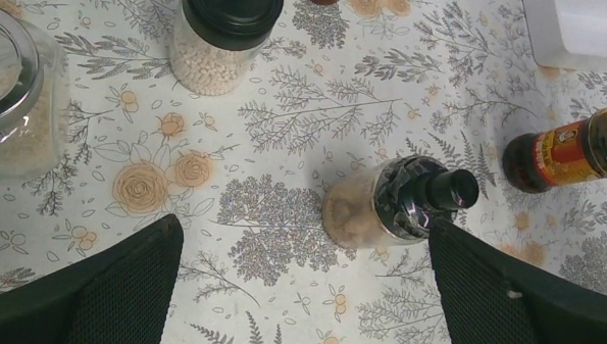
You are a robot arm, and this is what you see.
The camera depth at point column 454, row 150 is 45 cm.
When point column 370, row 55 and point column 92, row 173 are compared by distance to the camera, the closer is point column 92, row 173.
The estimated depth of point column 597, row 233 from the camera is 51 cm.
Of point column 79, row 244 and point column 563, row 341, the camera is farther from point column 79, row 244.
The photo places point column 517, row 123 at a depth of 50 cm.
